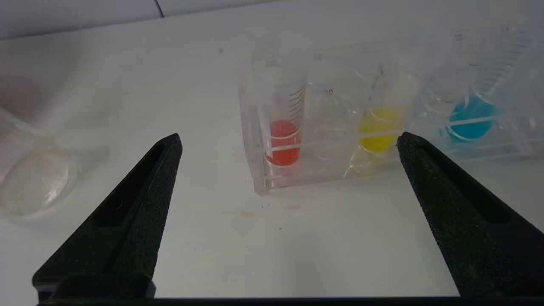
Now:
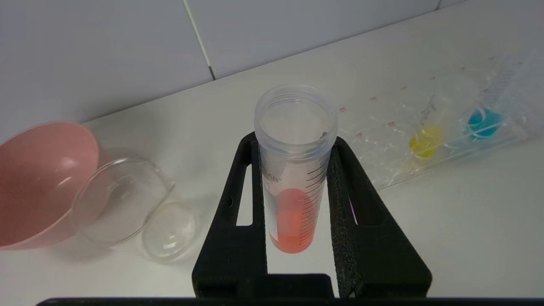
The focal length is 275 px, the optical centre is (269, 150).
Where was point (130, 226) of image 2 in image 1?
out of view
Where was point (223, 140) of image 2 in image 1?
[143, 88]
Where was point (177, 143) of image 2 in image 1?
[90, 81]
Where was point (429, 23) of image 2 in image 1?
out of view
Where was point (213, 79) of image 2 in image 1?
[161, 16]
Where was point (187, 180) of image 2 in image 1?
[84, 127]
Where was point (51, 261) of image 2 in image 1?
out of view
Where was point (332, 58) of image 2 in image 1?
[307, 13]
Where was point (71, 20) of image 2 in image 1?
out of view
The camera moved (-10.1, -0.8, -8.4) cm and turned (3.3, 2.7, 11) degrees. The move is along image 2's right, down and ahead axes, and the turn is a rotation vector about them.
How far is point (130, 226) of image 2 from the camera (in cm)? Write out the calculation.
Same point in image 1: out of view, so can't triangulate
Estimated depth ≈ 34.0 cm
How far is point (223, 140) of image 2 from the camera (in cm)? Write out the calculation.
Same point in image 1: (143, 88)
Lens distortion: small
Corrected for the turn = (143, 88) rotated by (-3.3, -2.7, -11) degrees = (120, 130)
Shift in x = 120 - 223 = -103 px
Pixels from centre = 120 - 269 = -149 px
Depth = (focal length · move right - pixels from centre · move ahead) / shift = (275 · (-10.1) - (-149) · (-8.4)) / (-103) = (-2777.5 - 1251.6) / (-103) = -4029.1 / (-103) = 39.1 cm
